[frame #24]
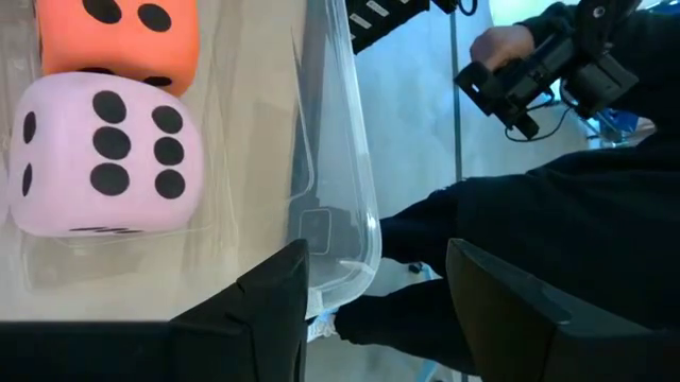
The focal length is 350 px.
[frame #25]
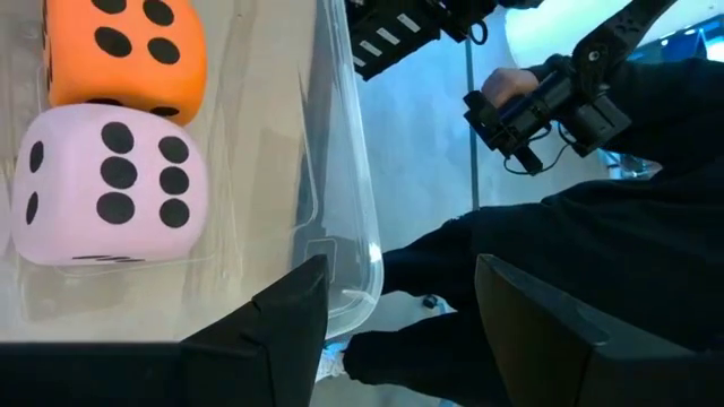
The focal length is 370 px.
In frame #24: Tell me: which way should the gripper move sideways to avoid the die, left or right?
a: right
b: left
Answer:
a
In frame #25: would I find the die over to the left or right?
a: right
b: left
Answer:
b
